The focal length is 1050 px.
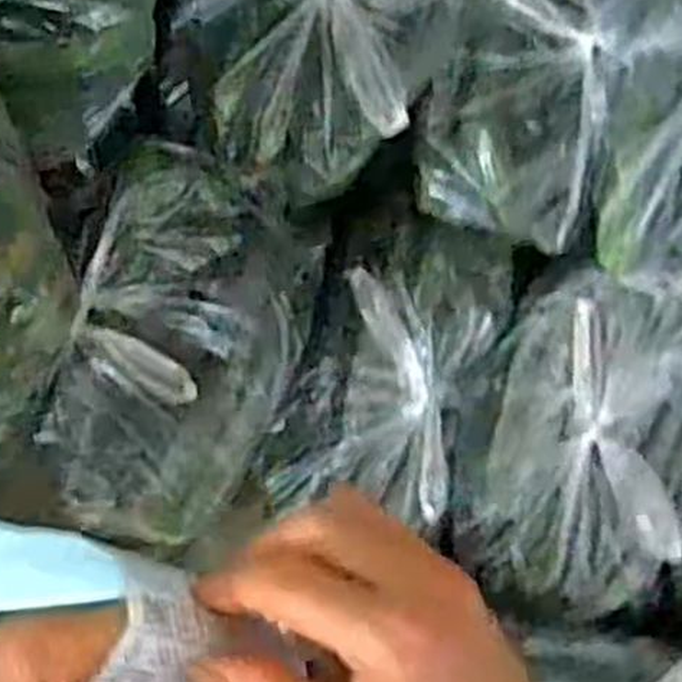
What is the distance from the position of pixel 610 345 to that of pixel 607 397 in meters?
0.049

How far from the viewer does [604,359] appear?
103.3 cm

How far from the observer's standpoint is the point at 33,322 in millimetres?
768

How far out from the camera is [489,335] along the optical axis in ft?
3.444

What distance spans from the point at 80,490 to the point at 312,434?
0.806ft

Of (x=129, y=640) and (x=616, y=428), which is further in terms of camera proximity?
(x=616, y=428)

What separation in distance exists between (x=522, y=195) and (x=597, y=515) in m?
0.303

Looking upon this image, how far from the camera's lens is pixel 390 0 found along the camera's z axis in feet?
3.013

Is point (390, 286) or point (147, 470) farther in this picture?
point (390, 286)

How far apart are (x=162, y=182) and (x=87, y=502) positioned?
0.310 m

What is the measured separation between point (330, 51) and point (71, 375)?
37.4cm

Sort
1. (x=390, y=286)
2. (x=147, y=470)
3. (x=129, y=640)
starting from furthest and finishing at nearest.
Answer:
(x=390, y=286)
(x=147, y=470)
(x=129, y=640)

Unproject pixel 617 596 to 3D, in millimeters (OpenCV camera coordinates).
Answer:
(248, 235, 1018)

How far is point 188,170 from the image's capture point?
0.967m

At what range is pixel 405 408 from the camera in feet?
3.477

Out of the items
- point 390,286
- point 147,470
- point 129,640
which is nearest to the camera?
point 129,640

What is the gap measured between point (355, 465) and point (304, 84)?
37.9 centimetres

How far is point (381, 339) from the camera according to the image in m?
1.062

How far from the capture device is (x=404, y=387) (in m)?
1.060

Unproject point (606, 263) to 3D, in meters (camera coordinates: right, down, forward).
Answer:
(0.236, -0.071, 1.012)

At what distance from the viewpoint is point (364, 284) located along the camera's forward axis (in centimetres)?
106.3

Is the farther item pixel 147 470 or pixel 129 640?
pixel 147 470

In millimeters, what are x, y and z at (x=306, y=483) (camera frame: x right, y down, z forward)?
(-38, 145, 1071)
